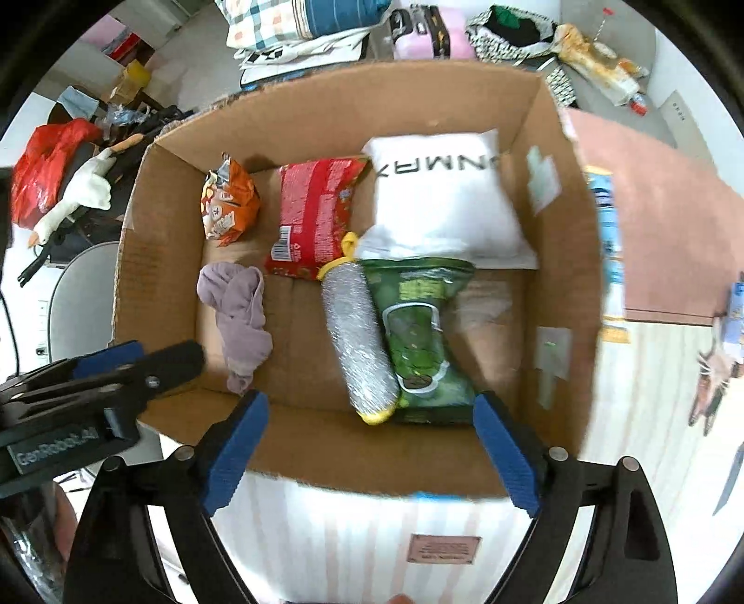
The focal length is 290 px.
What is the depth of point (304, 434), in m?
0.183
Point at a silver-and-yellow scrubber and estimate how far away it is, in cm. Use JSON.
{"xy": [358, 335], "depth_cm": 19.0}
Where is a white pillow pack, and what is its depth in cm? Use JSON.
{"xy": [442, 195], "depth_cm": 16.5}
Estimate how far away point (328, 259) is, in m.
0.216
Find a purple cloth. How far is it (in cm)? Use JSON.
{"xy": [239, 316], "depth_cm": 20.9}
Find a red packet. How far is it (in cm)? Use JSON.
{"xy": [316, 218], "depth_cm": 20.9}
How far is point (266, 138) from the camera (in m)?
0.205
